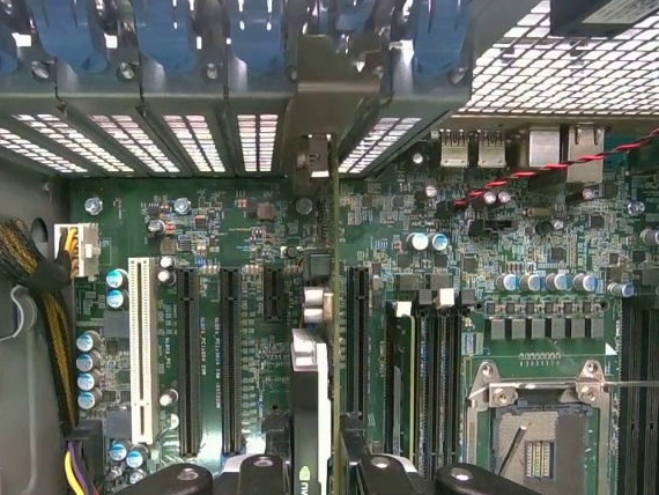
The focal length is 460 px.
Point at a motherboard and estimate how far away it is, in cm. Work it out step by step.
Position in the image: (482, 312)
Edge pixels: (77, 327), (623, 340)
Span in the image = sqrt((623 - 77)^2 + (340 - 327)^2) = 546 px
Real span: about 27.6 cm
Distance = focal length * real span / span in the image = 460 * 27.6 / 546 = 23.3 cm
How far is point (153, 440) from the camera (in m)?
0.210
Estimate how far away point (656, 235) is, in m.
0.228
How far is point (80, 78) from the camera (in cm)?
10.8
